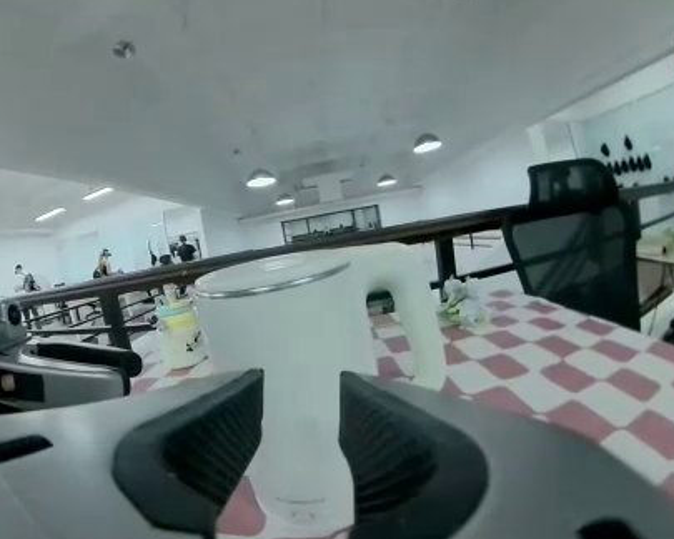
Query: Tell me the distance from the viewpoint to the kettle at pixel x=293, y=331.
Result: Roughly 155 millimeters.
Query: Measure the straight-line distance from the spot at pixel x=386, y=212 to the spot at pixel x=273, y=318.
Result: Roughly 8219 millimeters.
